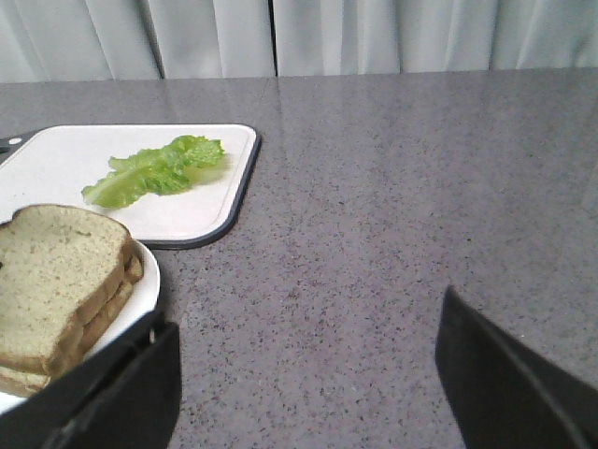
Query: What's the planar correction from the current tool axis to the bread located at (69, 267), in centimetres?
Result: 17.5 cm to the left, 8.9 cm down
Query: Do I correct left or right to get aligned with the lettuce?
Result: left
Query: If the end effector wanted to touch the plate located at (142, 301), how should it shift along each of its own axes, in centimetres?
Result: 12.4 cm to the left, 12.0 cm down, 21.4 cm forward
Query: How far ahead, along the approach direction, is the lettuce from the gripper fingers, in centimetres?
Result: 38.3 cm
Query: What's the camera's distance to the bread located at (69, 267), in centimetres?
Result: 34.9 cm
